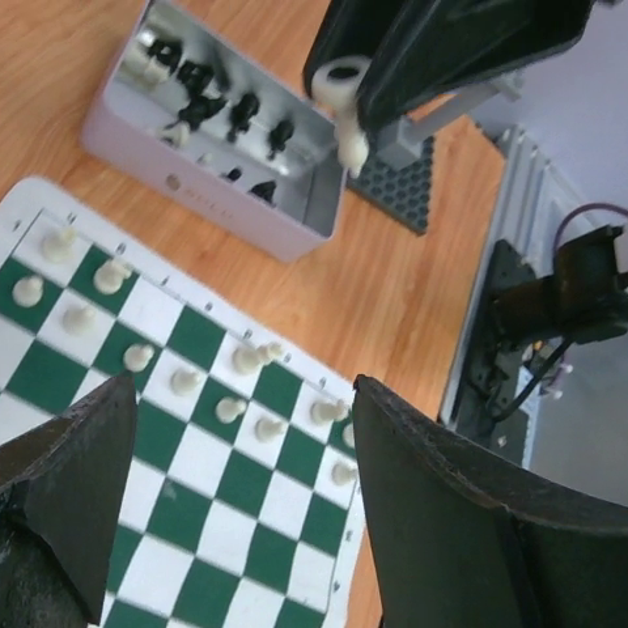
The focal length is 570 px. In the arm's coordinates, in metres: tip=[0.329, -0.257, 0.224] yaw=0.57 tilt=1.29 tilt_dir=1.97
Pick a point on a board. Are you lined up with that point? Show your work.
Board: pixel (241, 522)
Going straight down, the gripper lands at: (56, 459)
Error right in the picture ≈ 0.125 m
Error up in the picture ≈ -0.033 m
Picture right, in the arm's axes = (cos(yaw), sin(yaw)) = (cos(0.57), sin(0.57)) = (0.842, 0.540)
Picture up, in the arm's axes = (-sin(yaw), cos(yaw)) = (-0.540, 0.842)
Move = error right · picture right + error up · picture up = 0.125 · (0.842, 0.540) + (-0.033) · (-0.540, 0.842) = (0.123, 0.040) m
New position = tip + move = (0.329, -0.257) + (0.123, 0.040) = (0.452, -0.217) m
Length of the move = √(0.123² + 0.040²) = 0.129 m
Lined up (within 0.02 m)? 0.129 ≥ 0.02, so no
